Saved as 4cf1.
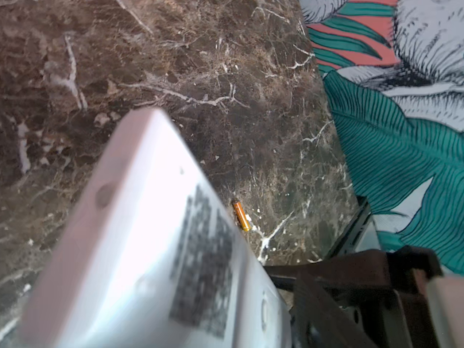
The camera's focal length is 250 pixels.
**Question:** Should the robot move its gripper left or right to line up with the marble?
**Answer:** left

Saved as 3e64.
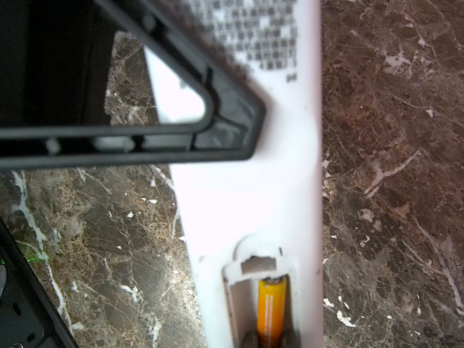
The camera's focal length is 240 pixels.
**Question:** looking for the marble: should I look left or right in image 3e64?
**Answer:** right

